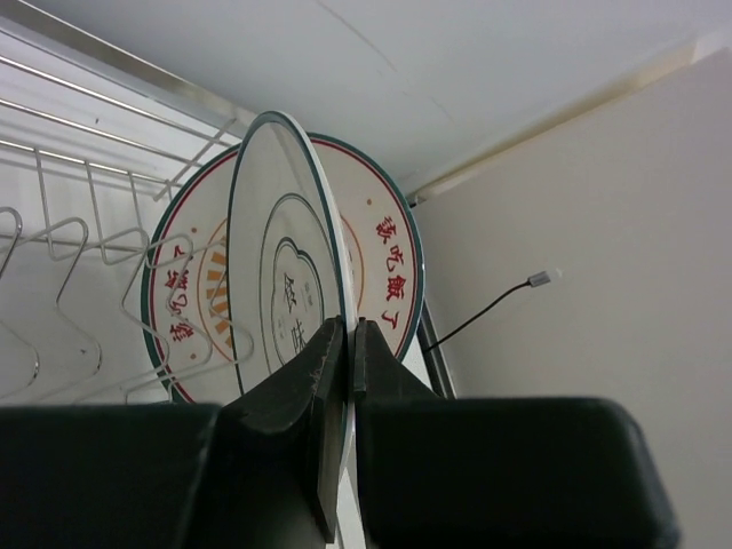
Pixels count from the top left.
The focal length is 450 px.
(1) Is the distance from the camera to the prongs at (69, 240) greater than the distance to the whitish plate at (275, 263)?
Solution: yep
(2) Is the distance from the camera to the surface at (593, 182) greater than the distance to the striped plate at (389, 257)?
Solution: yep
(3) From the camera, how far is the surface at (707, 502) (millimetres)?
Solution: Estimated at 650 millimetres.
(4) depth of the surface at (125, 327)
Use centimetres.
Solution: Its depth is about 31.2 centimetres.
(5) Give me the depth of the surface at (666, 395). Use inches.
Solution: The camera is 27.0 inches from the surface at (666, 395).
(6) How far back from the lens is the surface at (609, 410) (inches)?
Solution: Somewhere near 1.3 inches.
